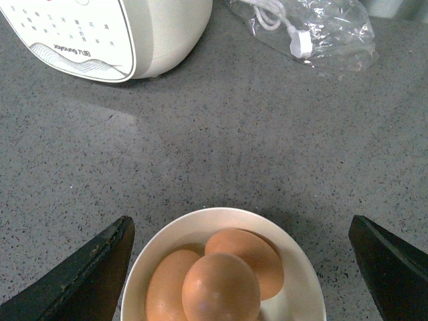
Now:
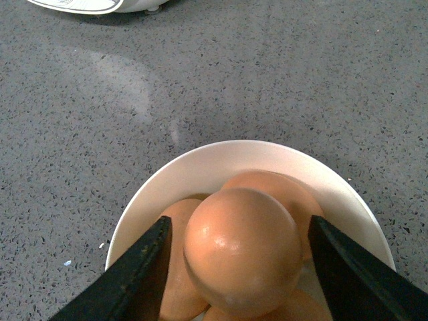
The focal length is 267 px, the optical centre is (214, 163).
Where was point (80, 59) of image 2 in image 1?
[91, 117]
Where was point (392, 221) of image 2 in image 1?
[336, 267]
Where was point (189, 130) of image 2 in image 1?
[182, 187]
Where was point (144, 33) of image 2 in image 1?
[146, 96]
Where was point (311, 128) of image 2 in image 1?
[279, 189]
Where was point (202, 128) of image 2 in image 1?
[192, 185]
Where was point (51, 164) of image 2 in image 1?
[66, 211]
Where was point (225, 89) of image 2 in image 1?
[212, 152]
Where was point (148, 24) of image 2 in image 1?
[150, 89]
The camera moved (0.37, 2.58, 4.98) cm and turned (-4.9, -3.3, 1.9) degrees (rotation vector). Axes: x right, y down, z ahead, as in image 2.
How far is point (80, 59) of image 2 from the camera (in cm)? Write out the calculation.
Same point in image 1: (91, 117)
Lens distortion: small
Corrected for the turn = (91, 117) rotated by (4.9, 3.3, -1.9) degrees = (105, 98)
Parallax in y = 98 - 59 = 39 px
Pixels from centre = 98 - 163 = -65 px
Depth = (focal length * move down - pixels from centre * move ahead) / parallax = (267 * 2.58 - (-65) * 4.98) / 39 = (688.86 - (-323.7)) / 39 = 1012.56 / 39 = 26.0 cm
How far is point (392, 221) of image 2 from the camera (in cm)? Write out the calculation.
Same point in image 1: (336, 267)
Lens distortion: small
Corrected for the turn = (336, 267) rotated by (4.9, 3.3, -1.9) degrees = (354, 240)
Parallax in x = 354 - 392 = -38 px
Pixels from centre = 354 - 214 = 140 px
Depth = (focal length * move right - pixels from centre * move ahead) / parallax = (267 * 0.37 - 140 * 4.98) / (-38) = (98.79 - 697.2) / (-38) = -598.41 / (-38) = 15.7 cm
